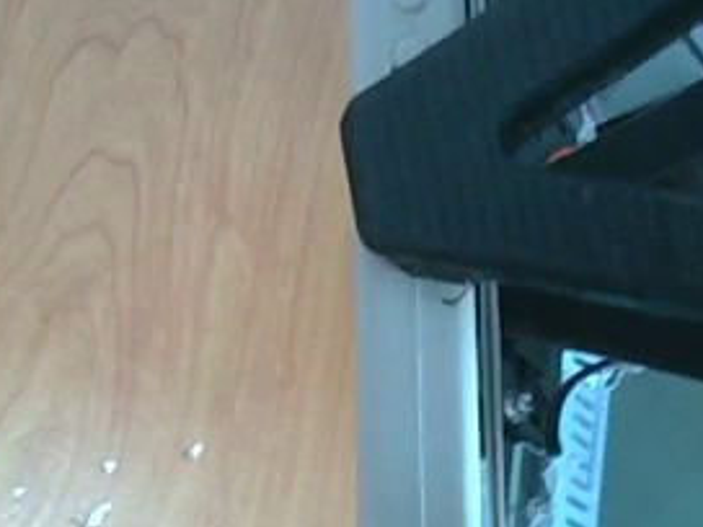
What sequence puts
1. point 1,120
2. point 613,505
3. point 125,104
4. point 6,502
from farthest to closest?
point 613,505
point 125,104
point 1,120
point 6,502

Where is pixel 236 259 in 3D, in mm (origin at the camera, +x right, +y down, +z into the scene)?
(-41, -1, 374)

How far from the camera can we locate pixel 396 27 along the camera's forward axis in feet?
0.336

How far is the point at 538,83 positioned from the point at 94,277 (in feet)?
0.842

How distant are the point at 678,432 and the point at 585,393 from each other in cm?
10.6

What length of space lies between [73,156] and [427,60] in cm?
26.0

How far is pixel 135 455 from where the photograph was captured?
1.046 ft

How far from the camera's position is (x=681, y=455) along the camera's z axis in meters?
0.576

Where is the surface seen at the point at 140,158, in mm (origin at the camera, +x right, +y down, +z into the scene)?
(-70, -34, 357)

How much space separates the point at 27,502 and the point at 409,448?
0.221m

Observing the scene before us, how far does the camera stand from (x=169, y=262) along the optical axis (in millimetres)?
352

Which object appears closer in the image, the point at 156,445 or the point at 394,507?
the point at 394,507

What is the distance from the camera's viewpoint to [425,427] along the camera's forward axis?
0.317ft

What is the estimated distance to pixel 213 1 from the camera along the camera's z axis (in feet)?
1.329

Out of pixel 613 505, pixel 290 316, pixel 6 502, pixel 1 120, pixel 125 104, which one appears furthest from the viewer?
pixel 613 505

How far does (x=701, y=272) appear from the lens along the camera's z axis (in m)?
0.086

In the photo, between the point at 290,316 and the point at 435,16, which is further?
the point at 290,316

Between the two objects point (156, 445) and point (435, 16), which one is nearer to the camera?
point (435, 16)

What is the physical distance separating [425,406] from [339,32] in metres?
0.378

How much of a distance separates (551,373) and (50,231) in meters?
0.257

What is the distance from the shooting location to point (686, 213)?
0.283ft

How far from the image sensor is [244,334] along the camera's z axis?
366mm

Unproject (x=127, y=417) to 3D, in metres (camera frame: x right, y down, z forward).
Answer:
(-0.069, 0.049, 0.321)
